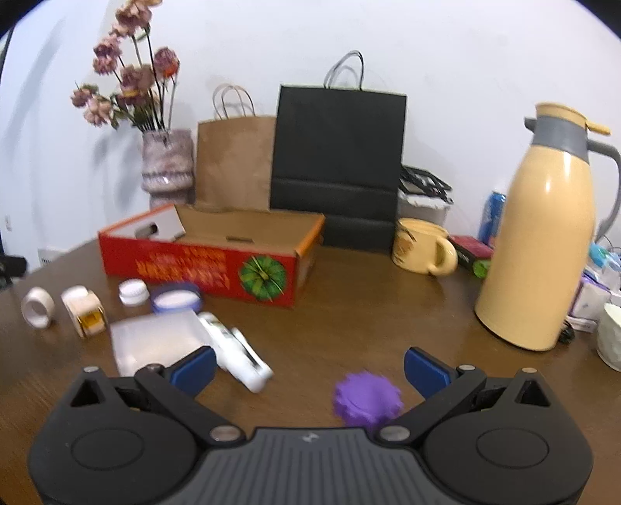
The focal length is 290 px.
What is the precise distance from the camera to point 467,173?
0.582 meters

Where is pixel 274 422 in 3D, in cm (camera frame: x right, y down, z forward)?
(-2.8, 10.6, 19.8)

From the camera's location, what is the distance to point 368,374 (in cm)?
22.8

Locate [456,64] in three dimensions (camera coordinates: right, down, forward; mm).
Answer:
(339, -506, 470)

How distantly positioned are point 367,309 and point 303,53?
1.940 feet

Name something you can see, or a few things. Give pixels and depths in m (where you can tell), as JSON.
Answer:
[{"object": "purple-rimmed lid", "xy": [176, 299], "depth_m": 0.335}, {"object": "white flat case", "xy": [159, 342], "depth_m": 0.206}, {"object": "tall cream thermos", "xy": [543, 248], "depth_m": 0.248}, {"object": "white cup", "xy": [611, 336]}, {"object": "white tube", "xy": [240, 355], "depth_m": 0.229}, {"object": "ribbed white cap", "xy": [133, 291], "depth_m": 0.321}]

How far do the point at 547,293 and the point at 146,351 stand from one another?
41.3cm

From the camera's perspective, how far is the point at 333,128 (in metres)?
0.496

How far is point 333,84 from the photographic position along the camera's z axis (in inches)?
21.45

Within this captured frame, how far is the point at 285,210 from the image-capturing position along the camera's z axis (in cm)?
56.9

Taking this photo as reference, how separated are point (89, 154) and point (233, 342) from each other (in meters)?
0.934

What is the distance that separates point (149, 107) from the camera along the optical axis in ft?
1.566

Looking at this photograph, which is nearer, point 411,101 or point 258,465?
point 258,465

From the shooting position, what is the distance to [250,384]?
0.213 metres

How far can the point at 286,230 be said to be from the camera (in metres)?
0.542

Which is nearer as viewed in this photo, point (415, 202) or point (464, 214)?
point (415, 202)

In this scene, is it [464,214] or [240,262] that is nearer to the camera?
[240,262]

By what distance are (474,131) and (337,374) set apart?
2.077 ft
